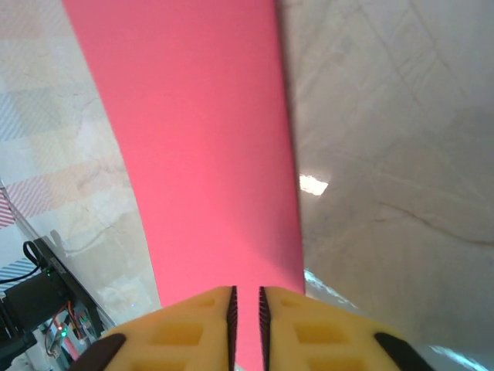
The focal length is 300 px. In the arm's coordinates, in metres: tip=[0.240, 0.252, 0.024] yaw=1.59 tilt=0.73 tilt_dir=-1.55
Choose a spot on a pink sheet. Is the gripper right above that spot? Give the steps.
Pink sheet: pixel (186, 71)
Spot straight below the gripper: (266, 285)
Offset right in the picture ~ -0.028 m
Offset up in the picture ~ 0.065 m
Picture right, in the arm's axes = (cos(yaw), sin(yaw)) = (cos(1.59), sin(1.59)) = (-0.019, 1.000)
Picture up, in the arm's axes = (-sin(yaw), cos(yaw)) = (-1.000, -0.019)
Move = offset right * picture right + offset up * picture up = -0.028 * (-0.019, 1.000) + 0.065 * (-1.000, -0.019) = (-0.064, -0.029) m
Target = tip + move = (0.240, 0.252) + (-0.064, -0.029) = (0.176, 0.223) m
Length of the move = sqrt((-0.064)**2 + (-0.029)**2) = 0.070 m
Lined up (within 0.02 m)? 0.070 >= 0.02, so no
